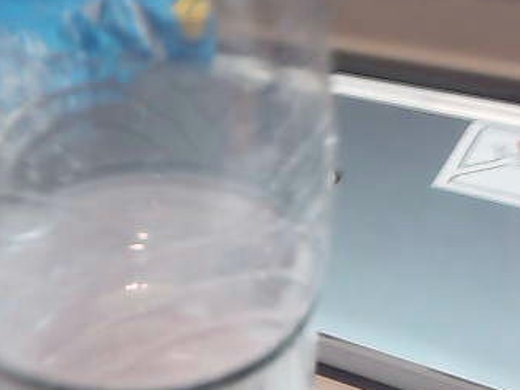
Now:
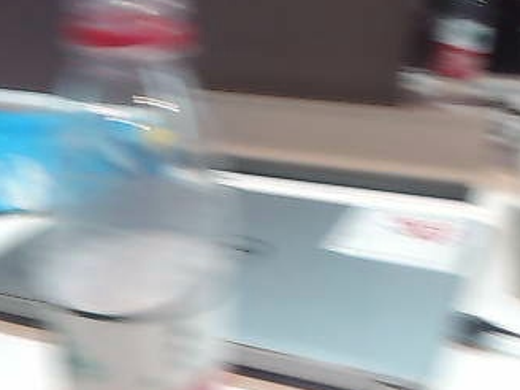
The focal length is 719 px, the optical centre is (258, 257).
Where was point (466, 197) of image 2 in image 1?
out of view
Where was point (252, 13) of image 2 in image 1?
out of view
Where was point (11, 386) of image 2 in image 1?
out of view
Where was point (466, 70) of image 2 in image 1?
out of view
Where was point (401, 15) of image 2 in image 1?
out of view
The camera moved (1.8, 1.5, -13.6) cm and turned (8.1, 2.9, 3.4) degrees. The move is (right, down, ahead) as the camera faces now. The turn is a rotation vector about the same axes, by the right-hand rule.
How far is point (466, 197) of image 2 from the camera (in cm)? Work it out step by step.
Same point in image 1: out of view, so can't triangulate
Estimated depth ≈ 65.0 cm
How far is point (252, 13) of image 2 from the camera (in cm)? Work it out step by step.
Same point in image 1: out of view, so can't triangulate
Estimated depth ≈ 75.6 cm
